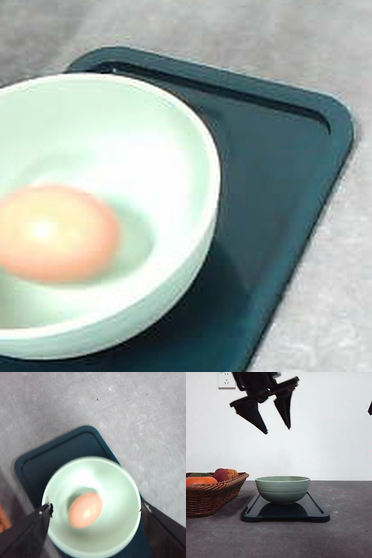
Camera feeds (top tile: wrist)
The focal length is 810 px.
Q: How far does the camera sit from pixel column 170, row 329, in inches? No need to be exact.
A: Pixel column 170, row 329 sits about 14 in away.
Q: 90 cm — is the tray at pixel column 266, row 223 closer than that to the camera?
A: yep
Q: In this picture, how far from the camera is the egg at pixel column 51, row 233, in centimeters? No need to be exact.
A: Approximately 35 cm.
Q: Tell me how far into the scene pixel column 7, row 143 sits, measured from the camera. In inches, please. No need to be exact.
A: I'd estimate 15 in.
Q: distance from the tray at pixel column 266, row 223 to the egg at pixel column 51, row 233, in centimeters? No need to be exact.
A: Just about 10 cm.
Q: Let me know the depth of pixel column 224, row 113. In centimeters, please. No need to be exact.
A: 44 cm.
